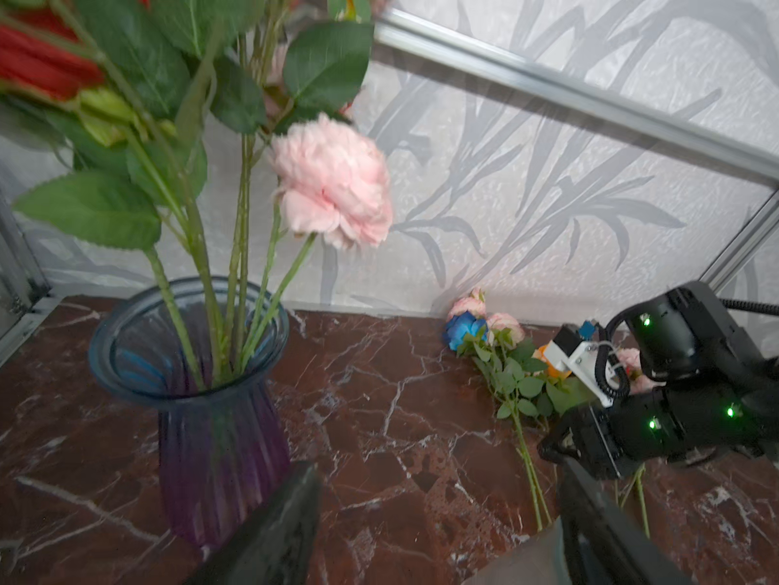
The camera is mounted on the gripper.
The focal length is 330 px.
1. Is it true or false that the blue rose @ column 463, row 323 lies on the side of the pink flower @ column 330, row 165 opposite the right?
false
2. If image x increased to the left instead, would the x of the pink flower @ column 330, row 165 minus the x of the blue rose @ column 463, row 323 be negative or positive?
positive
3. Sorting by position in the frame with the highest in the image listed first, which of the blue rose @ column 463, row 323 or the pink flower @ column 330, row 165 comes first?
the pink flower
